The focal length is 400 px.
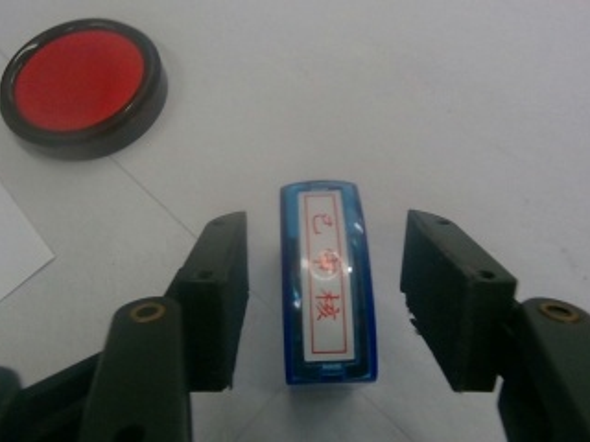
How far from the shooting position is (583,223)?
148mm

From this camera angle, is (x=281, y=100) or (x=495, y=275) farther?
(x=281, y=100)

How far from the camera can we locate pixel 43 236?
0.15 metres

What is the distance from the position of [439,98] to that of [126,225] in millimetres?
140

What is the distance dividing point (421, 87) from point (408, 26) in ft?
0.12

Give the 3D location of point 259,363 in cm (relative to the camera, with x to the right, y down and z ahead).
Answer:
(-1.2, 4.8, 13.3)

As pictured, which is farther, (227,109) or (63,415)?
(227,109)

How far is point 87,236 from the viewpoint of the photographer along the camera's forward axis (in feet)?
0.50

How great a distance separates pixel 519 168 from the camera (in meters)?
0.16

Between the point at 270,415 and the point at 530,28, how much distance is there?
201 millimetres

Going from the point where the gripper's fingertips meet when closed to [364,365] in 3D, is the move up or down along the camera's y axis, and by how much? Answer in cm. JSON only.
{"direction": "down", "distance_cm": 2.9}

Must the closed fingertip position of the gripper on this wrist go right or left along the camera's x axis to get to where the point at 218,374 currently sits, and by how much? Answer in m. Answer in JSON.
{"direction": "left", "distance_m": 0.022}

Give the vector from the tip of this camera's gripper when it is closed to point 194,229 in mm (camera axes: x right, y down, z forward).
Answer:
(-46, -3, 40)

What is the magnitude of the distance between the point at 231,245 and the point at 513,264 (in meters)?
0.11

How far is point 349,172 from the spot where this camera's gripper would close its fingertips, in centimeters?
5.6

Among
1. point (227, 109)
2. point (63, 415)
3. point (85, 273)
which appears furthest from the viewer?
point (227, 109)

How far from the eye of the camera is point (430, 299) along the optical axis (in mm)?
85

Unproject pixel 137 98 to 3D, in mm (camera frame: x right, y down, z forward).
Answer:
(-64, -50, 162)

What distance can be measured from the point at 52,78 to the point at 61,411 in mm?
156

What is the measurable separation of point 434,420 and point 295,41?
16.6cm

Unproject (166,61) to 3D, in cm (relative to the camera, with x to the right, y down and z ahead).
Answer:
(-6.0, -7.5, 18.6)

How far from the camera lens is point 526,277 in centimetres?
14.1

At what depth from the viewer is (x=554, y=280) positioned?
14.0 centimetres

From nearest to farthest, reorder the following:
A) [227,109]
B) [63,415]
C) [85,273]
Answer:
[63,415] → [85,273] → [227,109]

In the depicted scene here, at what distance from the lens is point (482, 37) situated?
0.18 meters

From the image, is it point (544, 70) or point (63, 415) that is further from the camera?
point (544, 70)

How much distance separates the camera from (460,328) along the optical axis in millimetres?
73
